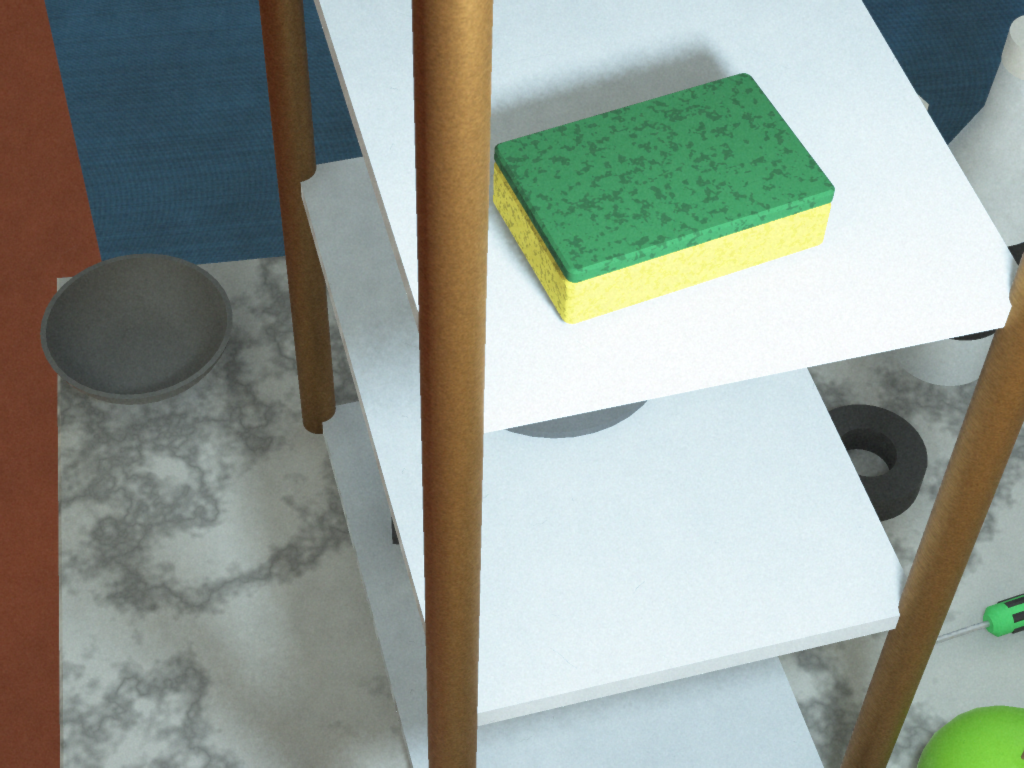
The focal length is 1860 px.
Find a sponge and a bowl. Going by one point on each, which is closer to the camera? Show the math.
Sponge: pixel (660, 196), depth ≈ 56.9 cm
Bowl: pixel (136, 328), depth ≈ 105.0 cm
Comparison: 56.9 < 105.0
Answer: sponge
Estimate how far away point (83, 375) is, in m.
1.02
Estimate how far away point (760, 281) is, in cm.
58.3
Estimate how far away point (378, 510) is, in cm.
97.0
